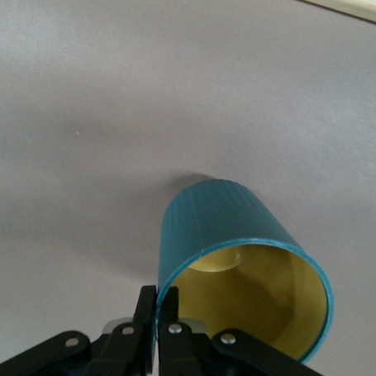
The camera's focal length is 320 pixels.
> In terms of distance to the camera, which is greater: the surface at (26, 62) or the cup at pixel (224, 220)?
The surface at (26, 62) is farther.
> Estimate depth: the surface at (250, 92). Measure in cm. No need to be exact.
Its depth is about 24 centimeters.
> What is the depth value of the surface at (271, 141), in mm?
The depth is 247 millimeters.
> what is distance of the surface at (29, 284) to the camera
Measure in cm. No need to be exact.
Its depth is about 28 centimeters.
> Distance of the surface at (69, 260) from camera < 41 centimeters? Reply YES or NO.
YES
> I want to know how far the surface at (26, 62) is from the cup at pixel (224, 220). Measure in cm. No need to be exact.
Close to 21 centimeters.
